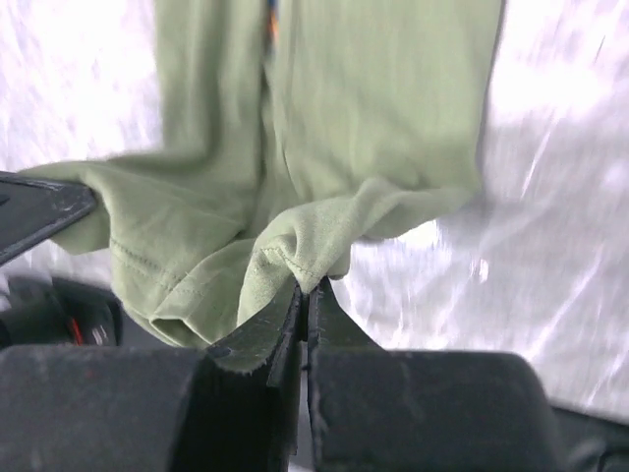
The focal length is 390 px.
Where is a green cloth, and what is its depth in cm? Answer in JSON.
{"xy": [315, 145], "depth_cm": 24.8}
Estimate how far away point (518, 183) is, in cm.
20.6
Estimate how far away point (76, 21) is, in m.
0.33
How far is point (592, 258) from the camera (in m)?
0.20
